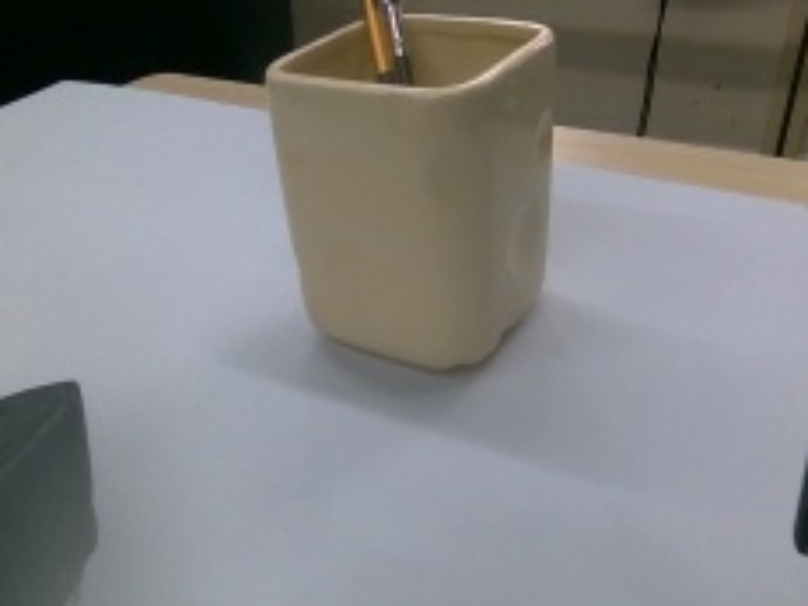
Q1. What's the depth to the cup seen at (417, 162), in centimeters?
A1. ~23.5 cm

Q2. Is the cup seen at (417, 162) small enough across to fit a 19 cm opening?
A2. yes

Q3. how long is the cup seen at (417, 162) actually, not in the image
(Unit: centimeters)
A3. ~13.4 cm

